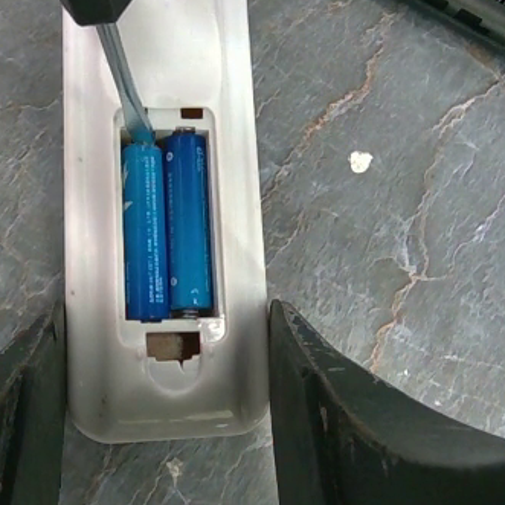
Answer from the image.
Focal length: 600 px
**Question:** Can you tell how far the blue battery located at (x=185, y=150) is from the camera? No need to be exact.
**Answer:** 15 cm

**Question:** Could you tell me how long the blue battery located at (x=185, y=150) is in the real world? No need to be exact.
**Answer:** 4 cm

